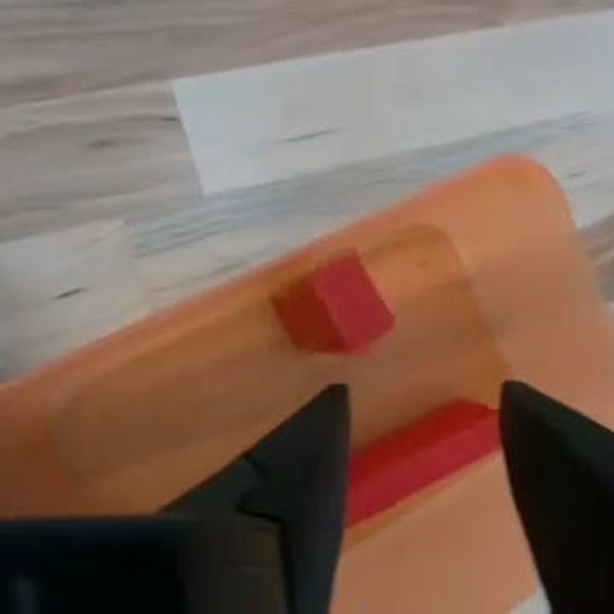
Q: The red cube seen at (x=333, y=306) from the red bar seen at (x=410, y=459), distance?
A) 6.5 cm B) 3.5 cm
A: A
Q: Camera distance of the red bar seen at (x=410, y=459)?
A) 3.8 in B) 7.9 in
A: B
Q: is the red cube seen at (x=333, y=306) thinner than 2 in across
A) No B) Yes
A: B
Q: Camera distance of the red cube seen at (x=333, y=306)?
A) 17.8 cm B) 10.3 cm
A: A
